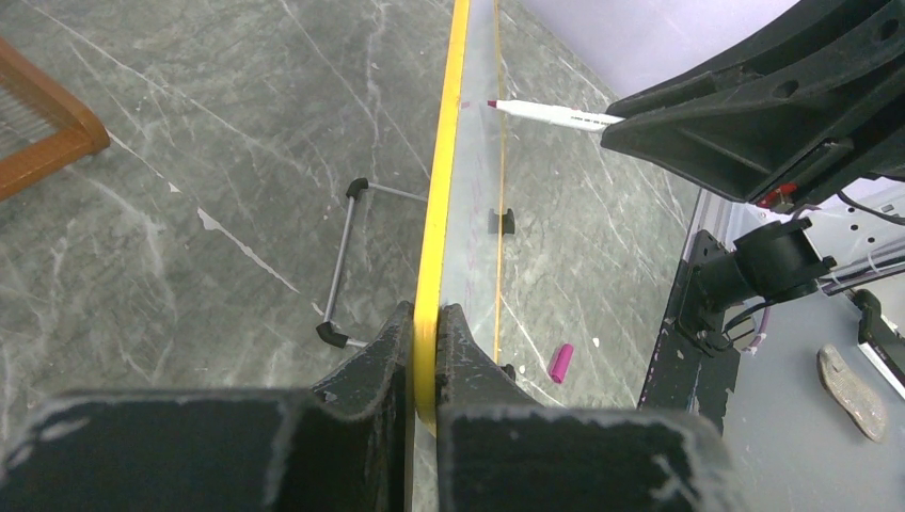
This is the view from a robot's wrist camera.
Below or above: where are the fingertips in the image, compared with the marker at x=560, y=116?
Below
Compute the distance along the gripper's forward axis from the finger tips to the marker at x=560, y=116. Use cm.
12.8 centimetres
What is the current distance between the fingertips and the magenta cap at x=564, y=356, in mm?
338 millimetres
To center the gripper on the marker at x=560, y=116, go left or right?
Right
